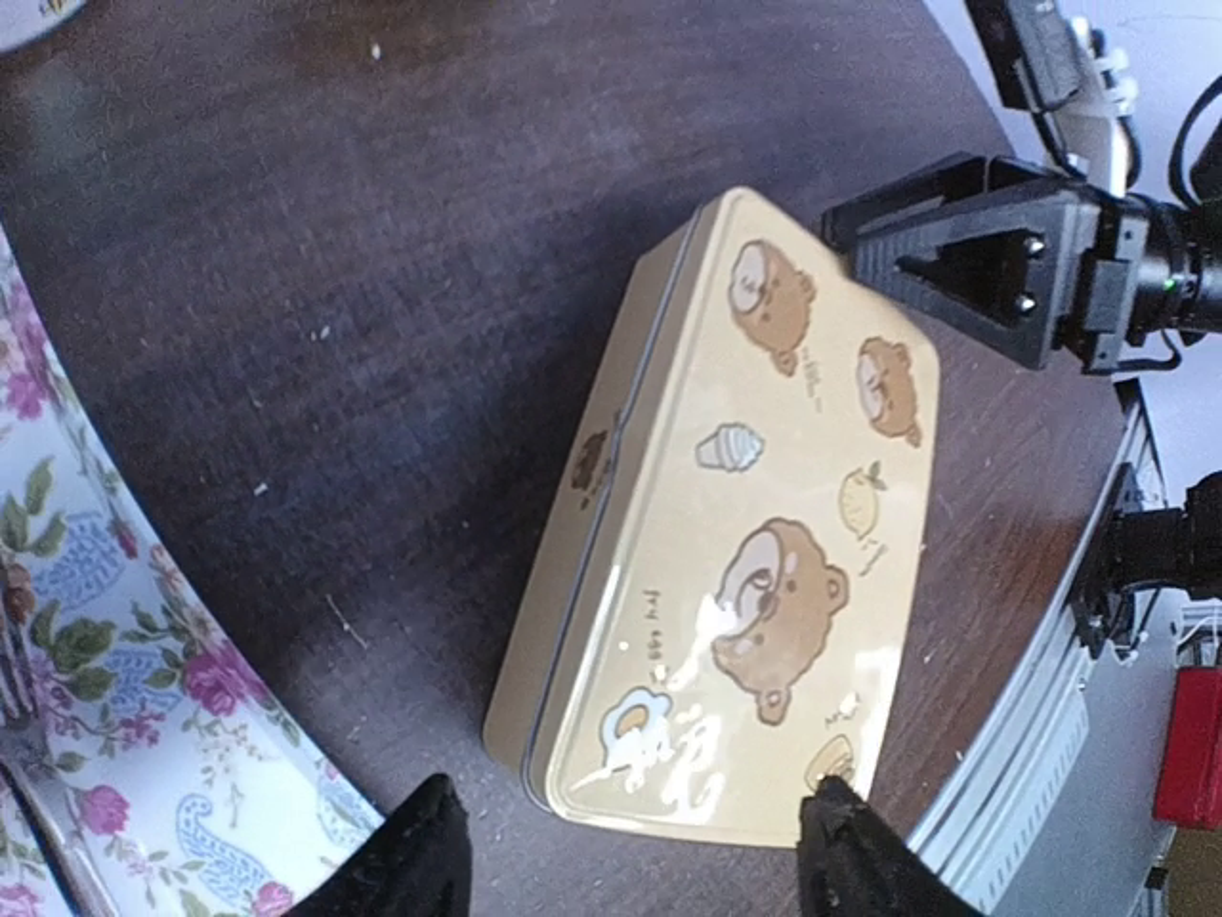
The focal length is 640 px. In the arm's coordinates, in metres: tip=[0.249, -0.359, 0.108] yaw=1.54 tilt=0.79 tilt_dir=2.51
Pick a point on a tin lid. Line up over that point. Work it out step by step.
Tin lid: at (749, 606)
Going straight down, the gripper lands at: (500, 731)
Error right in the image ≈ 0.062 m
Error up in the image ≈ 0.033 m
Image right, in the arm's axes = (cos(yaw), sin(yaw)) = (cos(1.54), sin(1.54)) = (0.031, 1.000)
Image up, in the arm's axes = (-sin(yaw), cos(yaw)) = (-1.000, 0.031)
Move = error right * image right + error up * image up = 0.062 * (0.031, 1.000) + 0.033 * (-1.000, 0.031) = (-0.031, 0.063) m
Goal = tip + move = (0.249, -0.359) + (-0.031, 0.063) = (0.218, -0.296) m
Length of the move = sqrt((-0.031)^2 + 0.063^2) = 0.070 m
Lined up already (within 0.02 m)? 0.070 >= 0.02, so no
